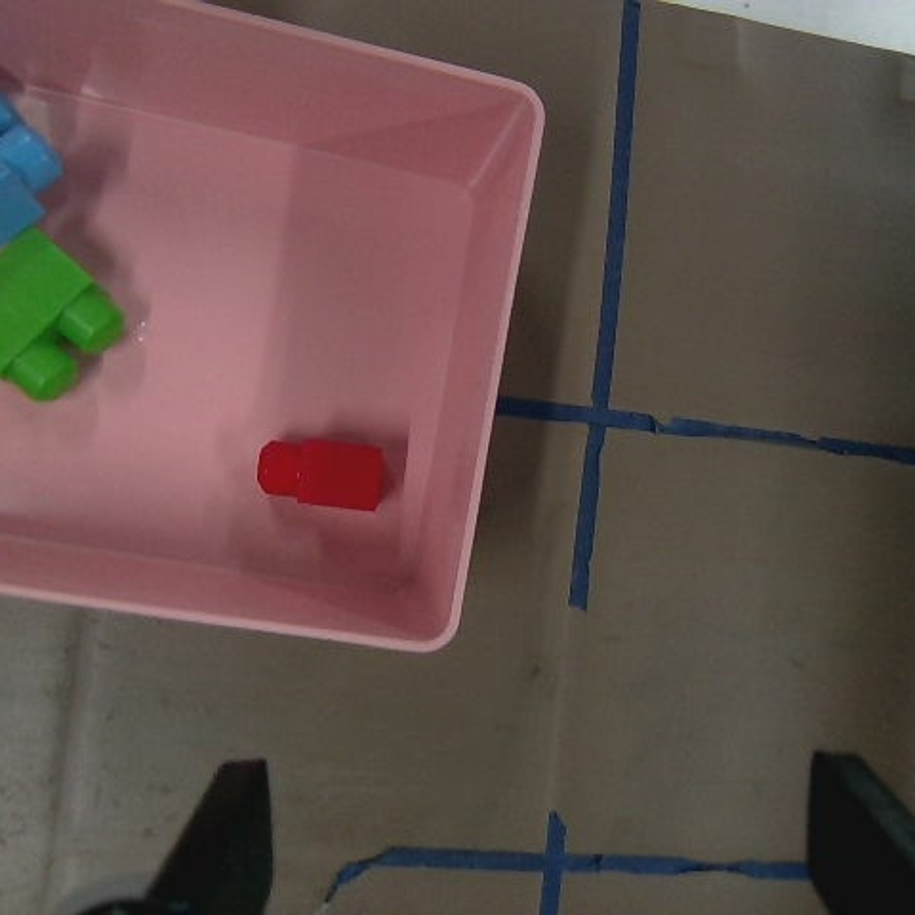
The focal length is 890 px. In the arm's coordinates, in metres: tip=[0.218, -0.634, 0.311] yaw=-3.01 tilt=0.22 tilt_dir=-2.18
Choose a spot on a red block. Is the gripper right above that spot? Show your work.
Red block: pixel (340, 475)
Going straight down, the gripper lands at: (426, 621)
Offset right in the picture ≈ -0.035 m
Offset up in the picture ≈ 0.064 m
Picture right, in the arm's axes = (cos(yaw), sin(yaw)) = (cos(-3.01), sin(-3.01)) = (-0.991, -0.131)
Picture up, in the arm's axes = (-sin(yaw), cos(yaw)) = (0.131, -0.991)
Move = offset right × picture right + offset up × picture up = -0.035 × (-0.991, -0.131) + 0.064 × (0.131, -0.991) = (0.043, -0.059) m
Target = tip + move = (0.218, -0.634) + (0.043, -0.059) = (0.261, -0.693) m
Length of the move = √(0.043² + (-0.059)²) = 0.073 m
Lined up (within 0.02 m)? 0.073 ≥ 0.02, so no
